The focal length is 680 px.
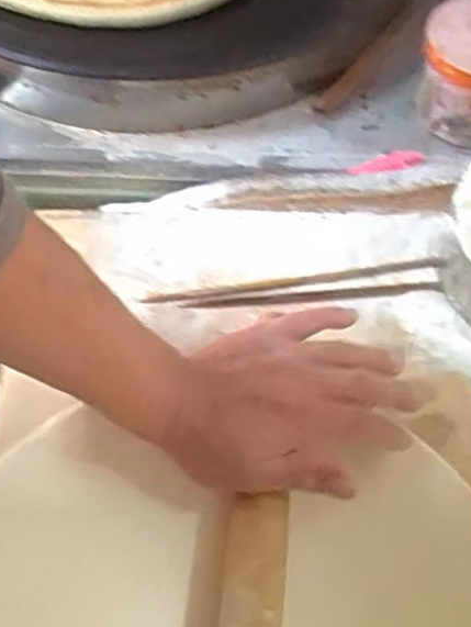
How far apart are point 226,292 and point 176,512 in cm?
16.4

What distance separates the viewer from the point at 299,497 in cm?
42.5

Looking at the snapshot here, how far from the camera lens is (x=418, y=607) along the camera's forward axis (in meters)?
0.42

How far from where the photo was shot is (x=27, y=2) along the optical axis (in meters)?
0.61

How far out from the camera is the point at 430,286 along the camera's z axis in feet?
1.71

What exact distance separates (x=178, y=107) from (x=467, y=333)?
0.30 m

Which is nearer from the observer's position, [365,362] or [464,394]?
[365,362]

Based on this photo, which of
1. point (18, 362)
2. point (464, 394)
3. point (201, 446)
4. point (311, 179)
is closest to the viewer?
point (18, 362)

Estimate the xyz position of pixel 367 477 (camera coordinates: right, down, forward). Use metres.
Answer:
(0.080, 0.099, 0.425)

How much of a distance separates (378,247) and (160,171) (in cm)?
19.3

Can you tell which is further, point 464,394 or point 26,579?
point 464,394

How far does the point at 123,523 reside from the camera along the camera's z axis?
433 mm

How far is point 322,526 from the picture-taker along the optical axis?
1.395 feet

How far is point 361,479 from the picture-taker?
1.392 ft

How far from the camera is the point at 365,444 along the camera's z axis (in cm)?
42.2

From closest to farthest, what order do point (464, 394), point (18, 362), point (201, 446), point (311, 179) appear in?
1. point (18, 362)
2. point (201, 446)
3. point (464, 394)
4. point (311, 179)

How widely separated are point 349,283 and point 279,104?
0.666ft

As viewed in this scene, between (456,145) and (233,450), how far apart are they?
1.136 ft

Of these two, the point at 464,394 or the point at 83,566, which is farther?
the point at 464,394

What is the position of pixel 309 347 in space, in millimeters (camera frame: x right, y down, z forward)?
(46, 21, 429)

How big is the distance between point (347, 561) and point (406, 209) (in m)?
0.27

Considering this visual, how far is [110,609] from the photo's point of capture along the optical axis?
413mm

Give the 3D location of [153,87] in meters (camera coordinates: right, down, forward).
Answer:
(-0.068, -0.186, 0.546)
